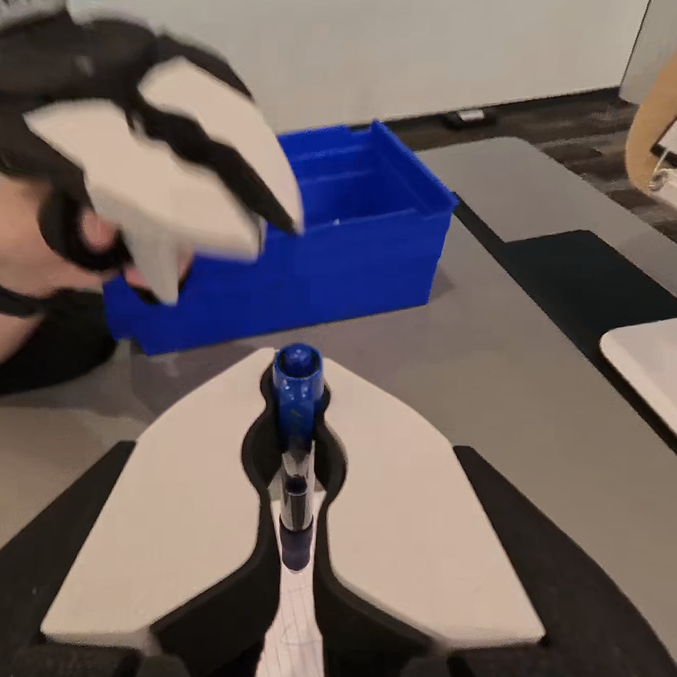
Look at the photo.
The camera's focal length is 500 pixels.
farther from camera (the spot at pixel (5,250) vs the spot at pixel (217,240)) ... spot at pixel (5,250)
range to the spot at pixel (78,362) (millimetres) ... 414
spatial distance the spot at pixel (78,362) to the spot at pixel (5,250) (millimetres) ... 200
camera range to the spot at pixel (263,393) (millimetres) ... 107
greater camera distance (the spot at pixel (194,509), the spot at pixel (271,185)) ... spot at pixel (271,185)
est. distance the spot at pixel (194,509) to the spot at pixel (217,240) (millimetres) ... 96
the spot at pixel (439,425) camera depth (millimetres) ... 372
